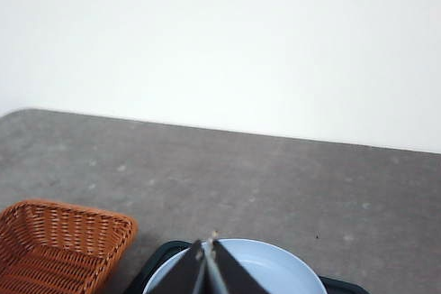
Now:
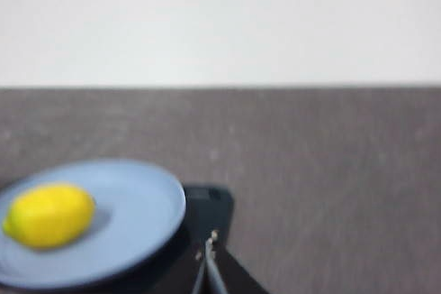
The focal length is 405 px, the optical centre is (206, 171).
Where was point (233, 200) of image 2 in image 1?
out of view
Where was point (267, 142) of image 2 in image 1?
[405, 229]
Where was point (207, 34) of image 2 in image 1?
[344, 94]
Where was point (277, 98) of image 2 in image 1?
[413, 167]
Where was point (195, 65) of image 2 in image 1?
[326, 121]
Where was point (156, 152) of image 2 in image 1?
[289, 224]
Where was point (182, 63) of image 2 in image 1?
[313, 118]
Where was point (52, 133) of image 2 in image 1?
[191, 184]
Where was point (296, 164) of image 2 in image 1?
[438, 264]
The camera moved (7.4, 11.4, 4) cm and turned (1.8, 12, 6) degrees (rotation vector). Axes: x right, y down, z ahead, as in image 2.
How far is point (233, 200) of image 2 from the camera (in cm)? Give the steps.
In image 1: out of view, so can't triangulate
Estimated depth ≈ 44.5 cm
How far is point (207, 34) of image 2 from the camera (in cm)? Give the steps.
In image 1: (344, 94)
Lens distortion: small
Without the rotation = (344, 94) rotated by (-1.8, -12, -6) degrees = (246, 101)
Disparity in y = 101 - 34 = 67 px
Pixels from centre = 101 - 171 = -70 px
Depth = (focal length × move down - pixels from centre × move ahead) / disparity = (405 × 11.4 - (-70) × 4) / 67 = (4617 - (-280)) / 67 = 4897 / 67 = 73.1 cm
